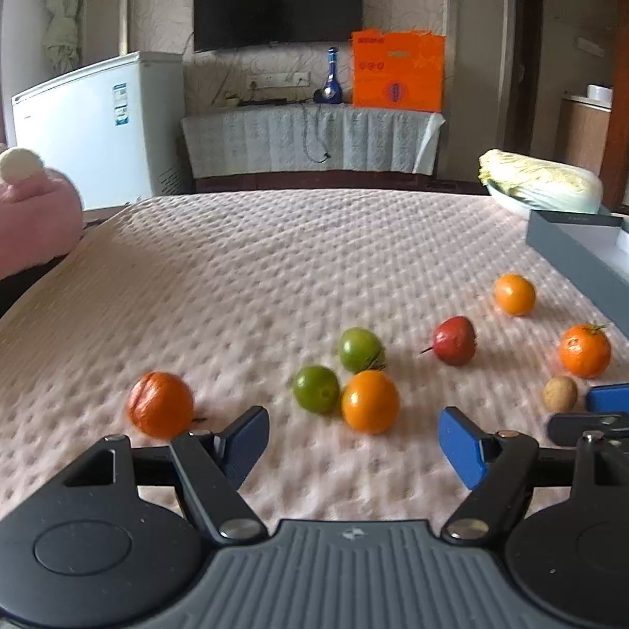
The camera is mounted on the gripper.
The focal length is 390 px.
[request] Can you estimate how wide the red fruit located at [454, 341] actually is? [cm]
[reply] 3.1 cm
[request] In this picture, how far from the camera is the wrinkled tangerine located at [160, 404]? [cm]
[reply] 18.1 cm
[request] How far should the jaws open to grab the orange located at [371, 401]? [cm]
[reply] 3.1 cm
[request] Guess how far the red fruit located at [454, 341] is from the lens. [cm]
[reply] 23.9 cm
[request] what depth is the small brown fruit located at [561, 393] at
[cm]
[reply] 20.6 cm
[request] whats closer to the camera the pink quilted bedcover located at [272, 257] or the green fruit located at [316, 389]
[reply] The green fruit
